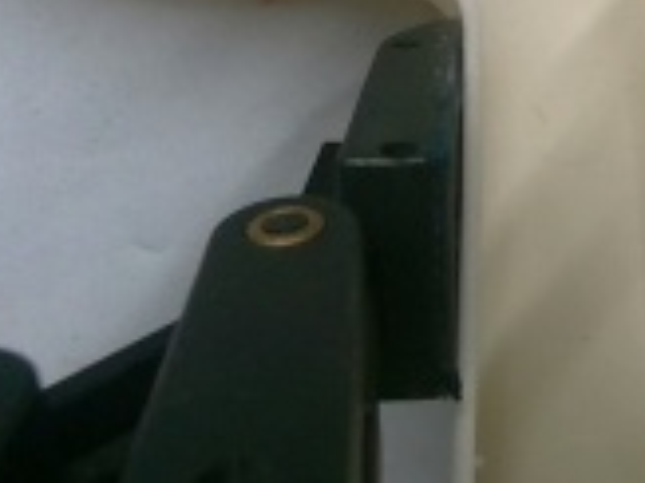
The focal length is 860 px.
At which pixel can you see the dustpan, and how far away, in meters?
(579,330), 0.091 meters

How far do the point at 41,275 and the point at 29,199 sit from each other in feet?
0.03

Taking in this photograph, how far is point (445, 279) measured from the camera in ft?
0.24

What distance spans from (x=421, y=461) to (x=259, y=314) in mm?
54

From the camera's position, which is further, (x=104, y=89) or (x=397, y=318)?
(x=104, y=89)

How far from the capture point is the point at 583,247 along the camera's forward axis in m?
0.09

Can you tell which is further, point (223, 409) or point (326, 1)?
point (326, 1)

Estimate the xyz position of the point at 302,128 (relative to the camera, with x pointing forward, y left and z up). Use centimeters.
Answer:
(12.0, 0.2, 1.6)

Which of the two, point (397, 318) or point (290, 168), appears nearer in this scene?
point (397, 318)

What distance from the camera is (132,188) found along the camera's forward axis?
0.404 feet

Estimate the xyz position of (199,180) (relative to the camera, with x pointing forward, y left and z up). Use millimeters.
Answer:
(122, 16, 9)

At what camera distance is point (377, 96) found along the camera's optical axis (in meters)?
0.08

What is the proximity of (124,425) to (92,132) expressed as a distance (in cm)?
6.3

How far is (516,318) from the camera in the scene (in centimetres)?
9.2

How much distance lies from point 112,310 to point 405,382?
2.20 inches

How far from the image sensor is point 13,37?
12.9cm

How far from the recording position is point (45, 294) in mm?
123

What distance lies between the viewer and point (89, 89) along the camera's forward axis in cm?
12.6
